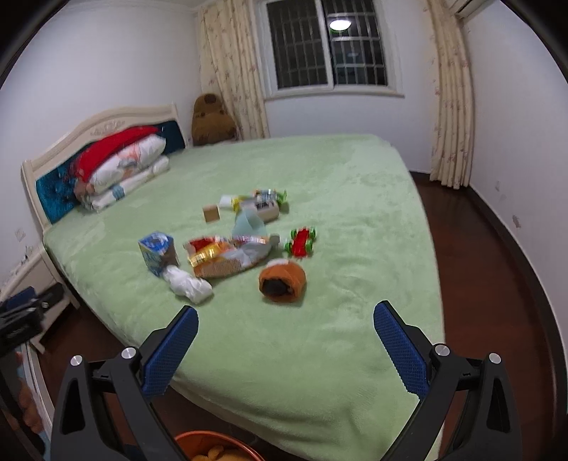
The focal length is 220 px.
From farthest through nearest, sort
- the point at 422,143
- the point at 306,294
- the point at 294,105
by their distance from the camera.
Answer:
1. the point at 294,105
2. the point at 422,143
3. the point at 306,294

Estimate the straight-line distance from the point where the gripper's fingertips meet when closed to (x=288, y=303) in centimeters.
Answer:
13.7

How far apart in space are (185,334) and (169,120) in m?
2.488

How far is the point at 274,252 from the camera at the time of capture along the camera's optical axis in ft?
1.149

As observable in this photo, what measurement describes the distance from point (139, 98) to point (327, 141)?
1.889 m

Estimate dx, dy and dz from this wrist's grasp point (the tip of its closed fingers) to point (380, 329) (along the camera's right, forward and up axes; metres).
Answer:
(0.048, -0.029, -0.006)

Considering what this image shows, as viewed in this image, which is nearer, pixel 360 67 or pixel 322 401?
pixel 322 401

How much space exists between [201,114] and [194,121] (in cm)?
11.8

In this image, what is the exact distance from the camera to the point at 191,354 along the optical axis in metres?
0.217

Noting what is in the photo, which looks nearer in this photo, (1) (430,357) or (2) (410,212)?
(1) (430,357)

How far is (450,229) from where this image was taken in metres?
1.229

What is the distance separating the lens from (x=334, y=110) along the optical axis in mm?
1939

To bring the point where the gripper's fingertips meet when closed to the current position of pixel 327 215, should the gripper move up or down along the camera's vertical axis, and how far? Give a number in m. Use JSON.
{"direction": "up", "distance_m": 0.100}

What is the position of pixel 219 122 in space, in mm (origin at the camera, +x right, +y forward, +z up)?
(-768, 2118, 1415)

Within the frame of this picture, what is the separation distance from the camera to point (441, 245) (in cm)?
111.9

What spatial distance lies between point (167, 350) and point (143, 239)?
35.1 cm

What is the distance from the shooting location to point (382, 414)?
15.2cm

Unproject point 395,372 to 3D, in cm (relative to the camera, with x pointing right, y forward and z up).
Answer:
(11.4, 18.1, -13.3)

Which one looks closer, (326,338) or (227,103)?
(326,338)

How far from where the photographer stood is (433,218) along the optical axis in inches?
53.97

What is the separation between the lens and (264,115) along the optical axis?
213.8cm

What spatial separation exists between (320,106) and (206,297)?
2.357 m

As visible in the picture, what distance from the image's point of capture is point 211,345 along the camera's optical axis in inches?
8.76

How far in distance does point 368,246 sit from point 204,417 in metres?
0.716

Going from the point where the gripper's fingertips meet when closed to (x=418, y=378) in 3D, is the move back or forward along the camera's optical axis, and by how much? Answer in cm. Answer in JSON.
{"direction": "back", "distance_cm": 7.0}

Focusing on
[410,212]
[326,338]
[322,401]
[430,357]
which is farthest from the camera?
[410,212]

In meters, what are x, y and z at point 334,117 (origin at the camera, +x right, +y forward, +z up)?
(0.513, 1.986, 1.367)
